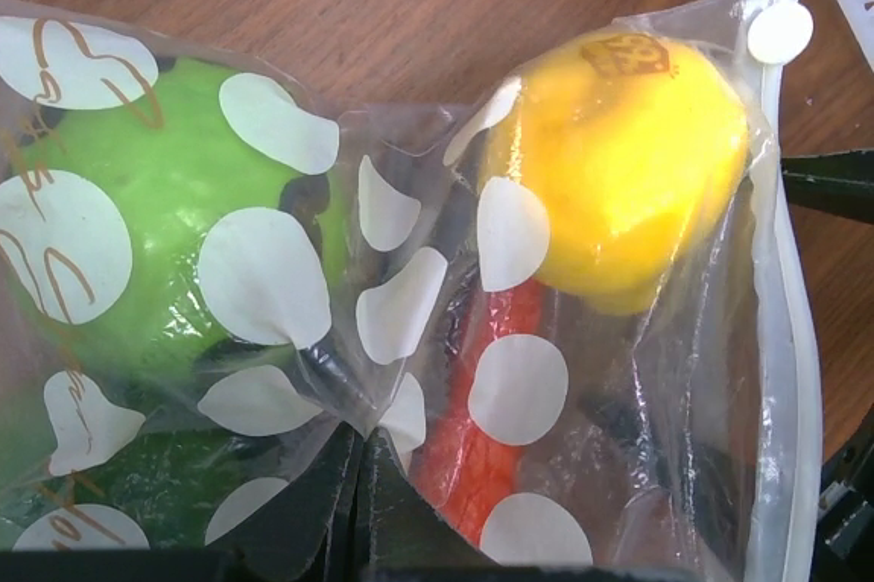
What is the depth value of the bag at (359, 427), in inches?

5.4 inches

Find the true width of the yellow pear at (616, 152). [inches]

2.4 inches

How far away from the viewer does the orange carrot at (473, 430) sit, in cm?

15.4 centimetres

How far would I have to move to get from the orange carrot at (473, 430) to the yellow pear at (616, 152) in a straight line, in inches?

3.1 inches

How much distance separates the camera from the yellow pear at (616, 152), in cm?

14.7 centimetres

